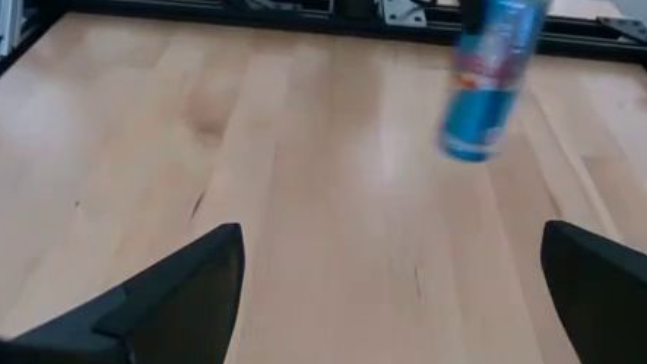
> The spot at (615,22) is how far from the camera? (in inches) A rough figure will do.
23 in, roughly.
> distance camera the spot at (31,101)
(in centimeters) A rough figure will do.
Close to 45 cm.
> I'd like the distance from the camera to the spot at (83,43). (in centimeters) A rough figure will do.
The spot at (83,43) sits about 52 cm away.
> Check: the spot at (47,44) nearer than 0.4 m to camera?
No.
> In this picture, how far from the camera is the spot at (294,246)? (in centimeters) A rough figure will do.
About 34 cm from the camera.
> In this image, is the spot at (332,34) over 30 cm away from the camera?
Yes.
